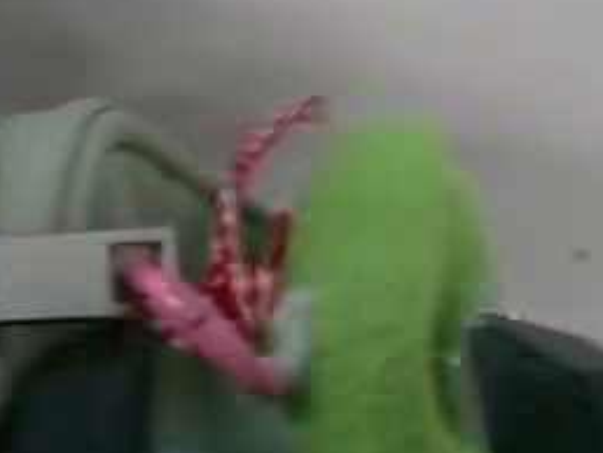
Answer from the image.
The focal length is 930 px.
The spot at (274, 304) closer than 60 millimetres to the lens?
No
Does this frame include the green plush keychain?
Yes
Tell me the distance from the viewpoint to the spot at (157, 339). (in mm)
About 87 millimetres
